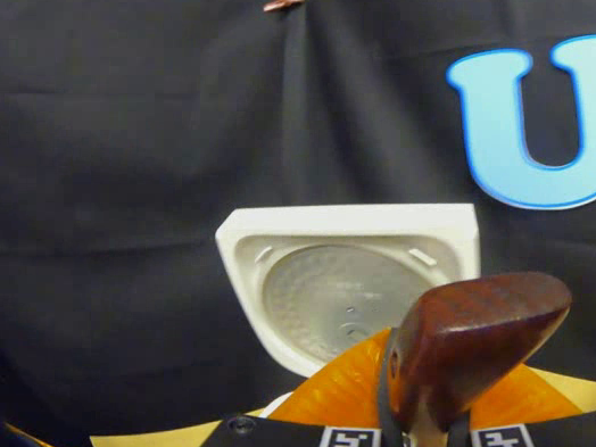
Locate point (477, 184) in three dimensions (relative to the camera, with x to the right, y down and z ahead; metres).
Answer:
(0.310, -0.072, 0.578)

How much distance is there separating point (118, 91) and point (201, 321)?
0.787 metres

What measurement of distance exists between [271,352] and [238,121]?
80.8cm

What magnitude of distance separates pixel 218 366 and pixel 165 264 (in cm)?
43.2

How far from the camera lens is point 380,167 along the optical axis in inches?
28.96

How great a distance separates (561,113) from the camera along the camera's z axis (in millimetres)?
409

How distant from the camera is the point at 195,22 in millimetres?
895

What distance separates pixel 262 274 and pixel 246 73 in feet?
2.637

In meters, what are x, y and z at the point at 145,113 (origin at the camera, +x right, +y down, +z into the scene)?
(-0.447, -0.310, 0.913)

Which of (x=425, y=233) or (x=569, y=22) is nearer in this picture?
(x=425, y=233)

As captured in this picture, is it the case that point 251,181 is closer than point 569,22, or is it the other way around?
point 569,22

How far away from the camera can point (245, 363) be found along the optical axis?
47.05 inches

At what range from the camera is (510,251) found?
53.8cm

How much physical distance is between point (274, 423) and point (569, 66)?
58.1cm

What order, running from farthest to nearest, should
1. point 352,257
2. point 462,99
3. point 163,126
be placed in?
point 163,126, point 462,99, point 352,257

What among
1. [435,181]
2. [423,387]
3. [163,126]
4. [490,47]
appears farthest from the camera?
[163,126]

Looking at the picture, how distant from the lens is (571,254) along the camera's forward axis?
0.445 metres

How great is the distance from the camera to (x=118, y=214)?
946 millimetres

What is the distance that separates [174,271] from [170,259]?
4.1cm

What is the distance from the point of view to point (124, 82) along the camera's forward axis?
2.832ft

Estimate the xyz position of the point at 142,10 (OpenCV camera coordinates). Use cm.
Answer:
(-51.3, -62.4, 81.5)

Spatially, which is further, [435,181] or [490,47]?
[435,181]

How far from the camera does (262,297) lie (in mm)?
362
